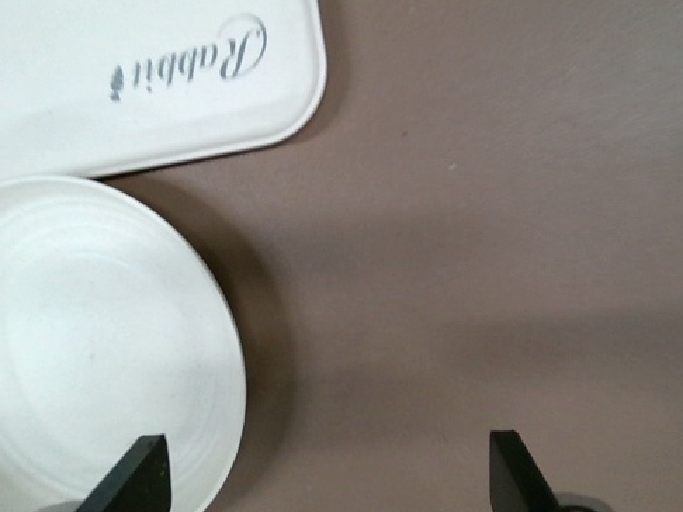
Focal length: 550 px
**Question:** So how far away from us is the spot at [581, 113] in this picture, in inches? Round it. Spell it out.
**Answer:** Nine inches

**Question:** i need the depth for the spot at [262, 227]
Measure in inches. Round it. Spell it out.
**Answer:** Eleven inches

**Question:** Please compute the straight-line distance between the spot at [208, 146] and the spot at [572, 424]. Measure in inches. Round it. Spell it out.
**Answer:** Eight inches

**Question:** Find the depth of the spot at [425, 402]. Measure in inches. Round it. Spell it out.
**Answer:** Ten inches

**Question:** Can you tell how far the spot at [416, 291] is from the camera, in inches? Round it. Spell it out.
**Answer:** Ten inches

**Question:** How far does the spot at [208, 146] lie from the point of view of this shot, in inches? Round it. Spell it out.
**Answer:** Eleven inches

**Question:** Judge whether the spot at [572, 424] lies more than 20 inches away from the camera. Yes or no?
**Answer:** No

